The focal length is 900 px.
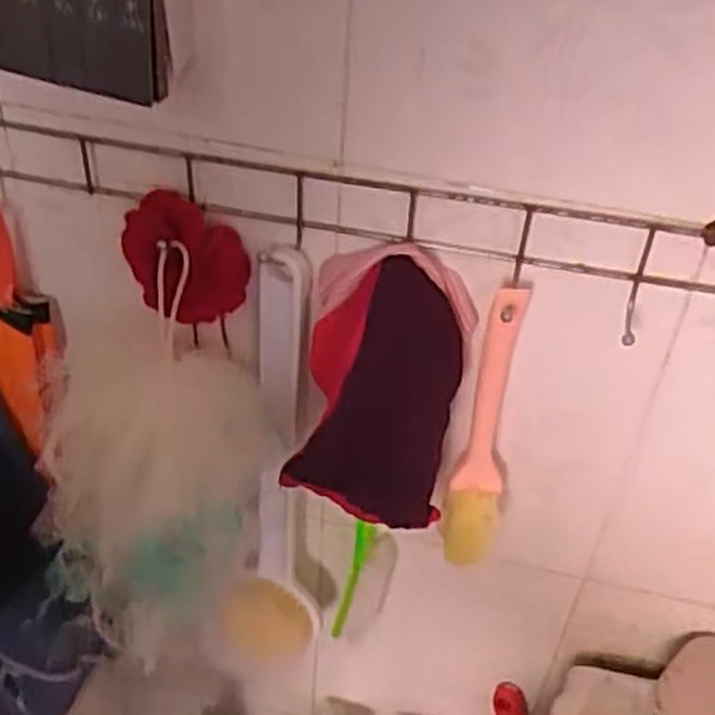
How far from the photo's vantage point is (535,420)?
556 mm

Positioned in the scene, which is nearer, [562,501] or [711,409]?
[711,409]

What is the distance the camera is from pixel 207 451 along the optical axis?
1.683ft

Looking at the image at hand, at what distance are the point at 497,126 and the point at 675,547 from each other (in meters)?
0.32

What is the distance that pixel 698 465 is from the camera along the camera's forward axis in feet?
1.80

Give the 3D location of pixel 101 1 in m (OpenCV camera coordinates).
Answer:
(-0.114, -0.159, 0.411)

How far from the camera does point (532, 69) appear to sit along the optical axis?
41.6 centimetres

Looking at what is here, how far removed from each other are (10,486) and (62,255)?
0.17 metres

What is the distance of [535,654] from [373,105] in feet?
1.46

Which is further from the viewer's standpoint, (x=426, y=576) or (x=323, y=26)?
(x=426, y=576)

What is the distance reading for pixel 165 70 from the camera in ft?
1.41

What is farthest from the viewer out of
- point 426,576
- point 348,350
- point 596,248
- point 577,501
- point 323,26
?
point 426,576

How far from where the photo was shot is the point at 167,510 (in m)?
0.53

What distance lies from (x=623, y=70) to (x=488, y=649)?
17.96 inches

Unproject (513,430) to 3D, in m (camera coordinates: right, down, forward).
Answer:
(0.099, 0.046, 0.565)

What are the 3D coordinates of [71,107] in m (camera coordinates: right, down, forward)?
(-0.156, -0.136, 0.499)

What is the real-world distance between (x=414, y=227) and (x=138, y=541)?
249mm

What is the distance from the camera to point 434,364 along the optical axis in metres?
0.51

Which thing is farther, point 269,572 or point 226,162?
point 269,572

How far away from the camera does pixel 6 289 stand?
1.846 feet

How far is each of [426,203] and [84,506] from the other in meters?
0.27

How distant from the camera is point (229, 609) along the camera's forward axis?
2.174ft

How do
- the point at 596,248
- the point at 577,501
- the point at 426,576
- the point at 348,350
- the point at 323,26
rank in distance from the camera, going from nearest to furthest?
the point at 323,26 < the point at 596,248 < the point at 348,350 < the point at 577,501 < the point at 426,576
